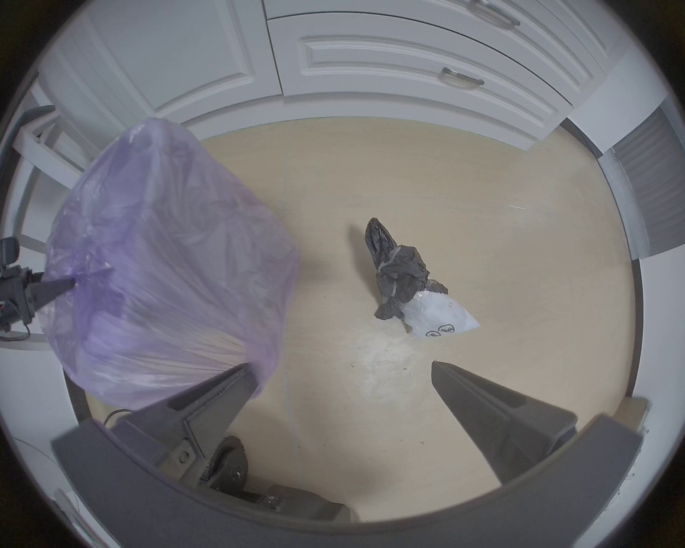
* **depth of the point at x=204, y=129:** 34.3 cm.
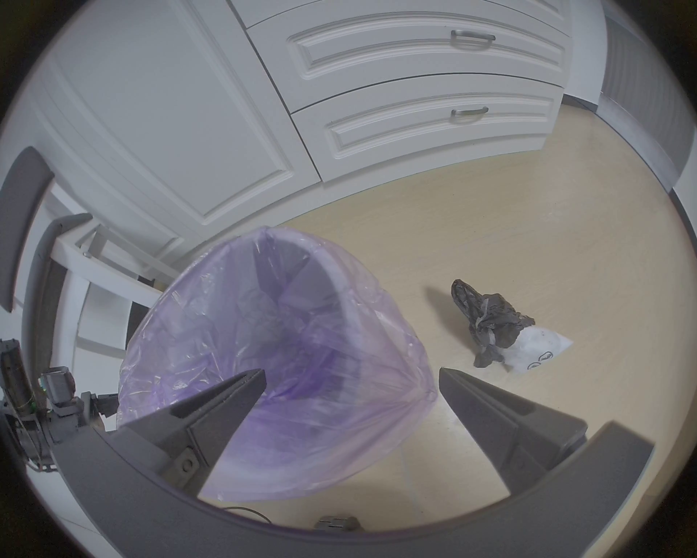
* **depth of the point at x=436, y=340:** 31.3 cm.
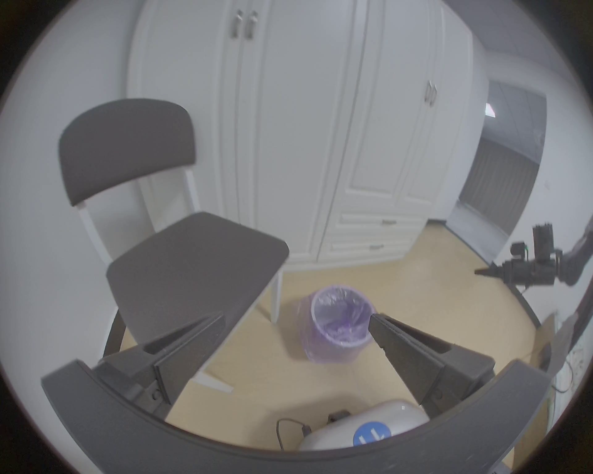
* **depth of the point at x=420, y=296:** 84.6 cm.
